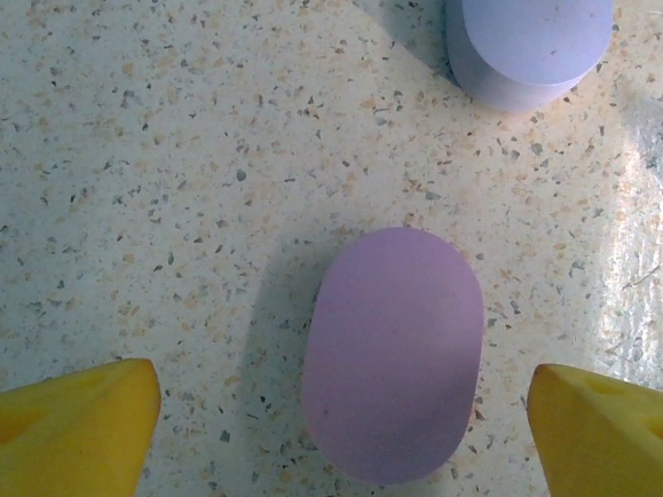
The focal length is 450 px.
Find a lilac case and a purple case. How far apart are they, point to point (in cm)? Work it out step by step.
Lilac case: at (529, 20), depth ~ 11.2 cm
Purple case: at (394, 352), depth ~ 10.2 cm
Gap across the image ~ 8.9 cm
Depth gap = 11.2 - 10.2 = 1.0 cm
Distance = sqrt(gap across the image**2 + depth gap**2) = sqrt(8.9**2 + 1.0**2) = 9.0 cm
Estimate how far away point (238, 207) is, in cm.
13.2
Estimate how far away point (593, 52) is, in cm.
11.4
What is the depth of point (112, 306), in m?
0.128
